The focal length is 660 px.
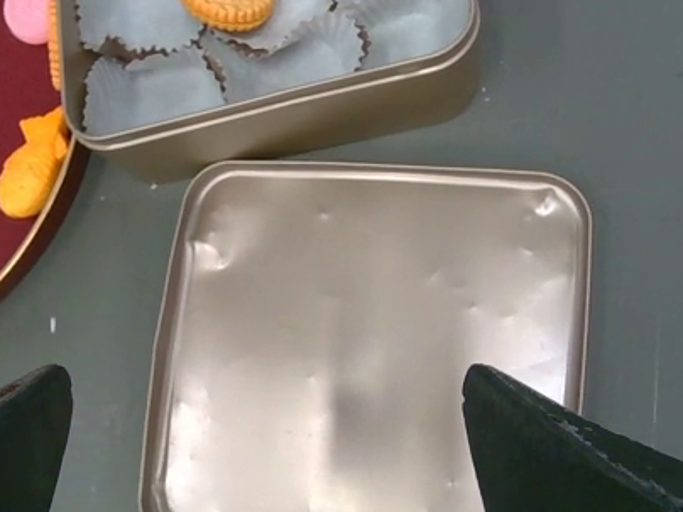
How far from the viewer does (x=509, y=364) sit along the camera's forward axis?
0.953ft

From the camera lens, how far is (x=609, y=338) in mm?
286

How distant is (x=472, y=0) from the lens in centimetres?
27.3

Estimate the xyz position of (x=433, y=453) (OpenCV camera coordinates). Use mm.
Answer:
(40, 86, 288)

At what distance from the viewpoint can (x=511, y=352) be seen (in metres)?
0.291

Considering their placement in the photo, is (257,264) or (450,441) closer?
(450,441)

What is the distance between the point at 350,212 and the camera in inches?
12.49

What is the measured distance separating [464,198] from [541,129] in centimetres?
4.6

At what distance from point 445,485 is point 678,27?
0.740 ft

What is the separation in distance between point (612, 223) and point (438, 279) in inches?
3.04

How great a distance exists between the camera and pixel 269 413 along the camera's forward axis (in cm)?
30.4

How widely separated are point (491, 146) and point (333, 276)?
0.306ft

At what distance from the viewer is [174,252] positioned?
32.3 centimetres

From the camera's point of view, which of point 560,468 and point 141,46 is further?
point 141,46

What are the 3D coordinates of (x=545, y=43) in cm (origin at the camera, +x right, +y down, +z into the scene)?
(9.3, -9.8, 31.8)

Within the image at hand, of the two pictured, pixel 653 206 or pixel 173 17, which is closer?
pixel 653 206

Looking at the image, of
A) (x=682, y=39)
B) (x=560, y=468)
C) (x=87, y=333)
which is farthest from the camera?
(x=87, y=333)

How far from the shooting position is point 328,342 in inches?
12.07

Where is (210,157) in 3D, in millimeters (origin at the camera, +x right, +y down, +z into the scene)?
(-64, -47, 320)

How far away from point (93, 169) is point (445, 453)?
0.230 m

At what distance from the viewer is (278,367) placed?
0.308 metres

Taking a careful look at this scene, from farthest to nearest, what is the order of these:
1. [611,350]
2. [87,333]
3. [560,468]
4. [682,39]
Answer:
1. [87,333]
2. [682,39]
3. [611,350]
4. [560,468]

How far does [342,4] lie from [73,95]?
134 mm
